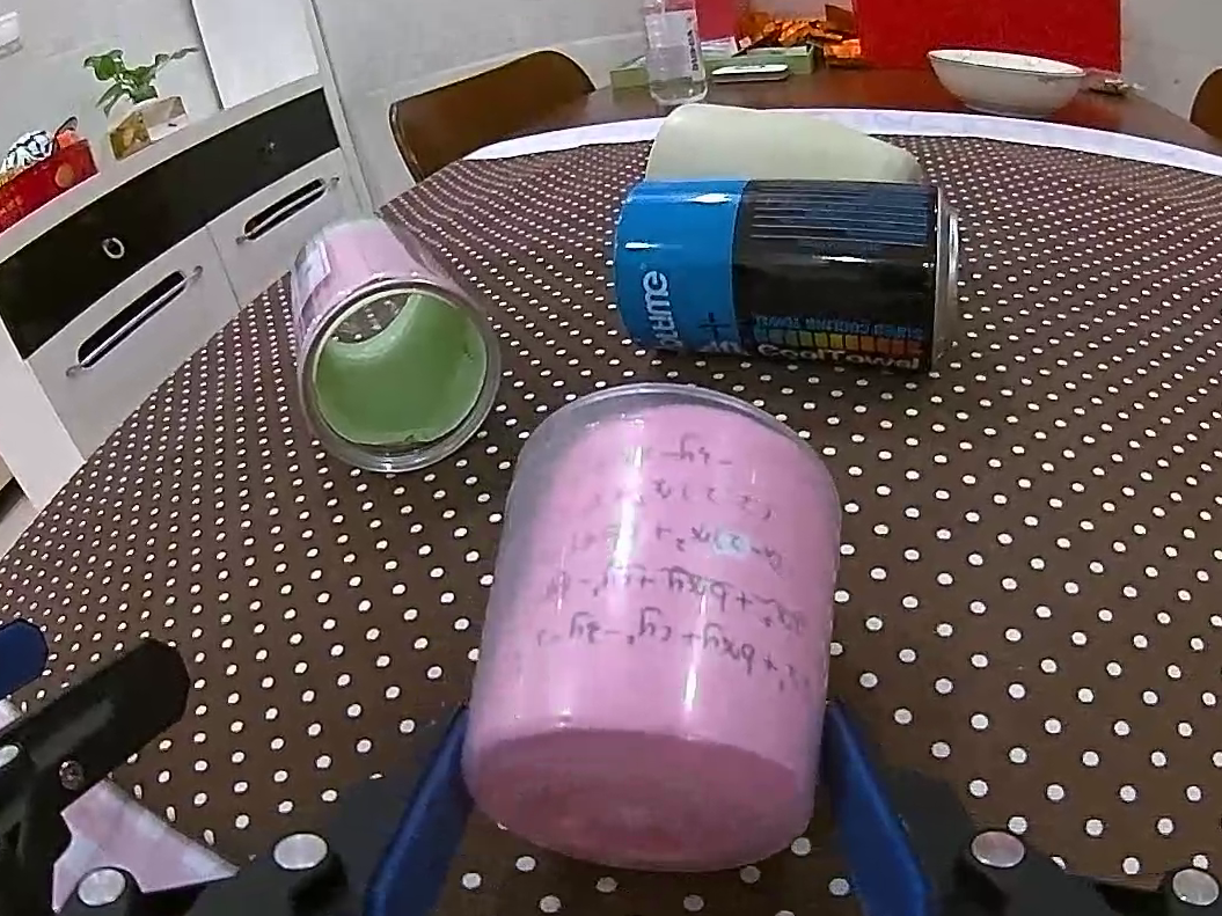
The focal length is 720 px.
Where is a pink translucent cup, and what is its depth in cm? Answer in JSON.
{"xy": [648, 697], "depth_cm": 9.5}
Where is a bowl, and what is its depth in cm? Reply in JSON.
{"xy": [995, 80], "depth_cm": 52.7}
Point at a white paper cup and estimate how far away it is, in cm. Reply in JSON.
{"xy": [700, 138], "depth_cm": 26.6}
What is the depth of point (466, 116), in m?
0.764
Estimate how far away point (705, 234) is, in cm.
21.8
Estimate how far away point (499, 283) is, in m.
0.358
